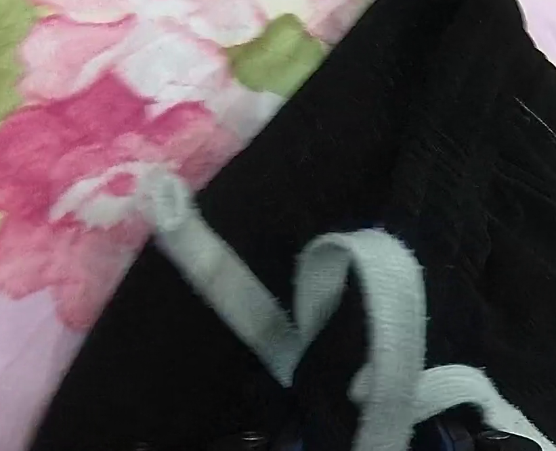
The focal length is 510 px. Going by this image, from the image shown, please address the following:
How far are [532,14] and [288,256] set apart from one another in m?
0.250

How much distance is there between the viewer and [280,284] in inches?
4.84

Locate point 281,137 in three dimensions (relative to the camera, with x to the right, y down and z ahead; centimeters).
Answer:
(0.0, -2.4, 13.7)

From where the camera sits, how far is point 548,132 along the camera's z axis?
8.07 inches

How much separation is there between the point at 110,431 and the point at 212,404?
0.024 metres

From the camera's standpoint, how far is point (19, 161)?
9.7 cm

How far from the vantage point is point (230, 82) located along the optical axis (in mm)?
132

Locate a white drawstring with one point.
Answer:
[387, 303]

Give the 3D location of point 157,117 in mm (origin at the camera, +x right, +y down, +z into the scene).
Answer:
(-30, -26, 119)

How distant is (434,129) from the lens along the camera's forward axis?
15.9 cm

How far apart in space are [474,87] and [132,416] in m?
0.155

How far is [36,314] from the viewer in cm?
9.3

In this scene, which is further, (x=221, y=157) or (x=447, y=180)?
(x=447, y=180)

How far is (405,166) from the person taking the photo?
15.0 centimetres

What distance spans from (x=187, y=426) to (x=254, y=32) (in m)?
0.106

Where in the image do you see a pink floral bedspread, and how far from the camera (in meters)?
[34, 112], 0.101 meters

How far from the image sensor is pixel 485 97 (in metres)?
0.171

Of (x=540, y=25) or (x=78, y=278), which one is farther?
(x=540, y=25)

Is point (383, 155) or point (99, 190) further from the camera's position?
point (383, 155)
